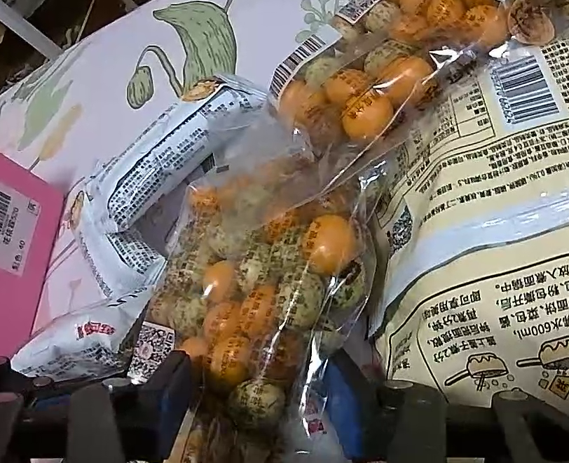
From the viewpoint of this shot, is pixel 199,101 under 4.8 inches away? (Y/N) N
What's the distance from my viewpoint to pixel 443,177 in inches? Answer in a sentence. It's roughly 5.4 inches from the lens.
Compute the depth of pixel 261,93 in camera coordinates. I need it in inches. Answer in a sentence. The camera is 9.9 inches from pixel 261,93.
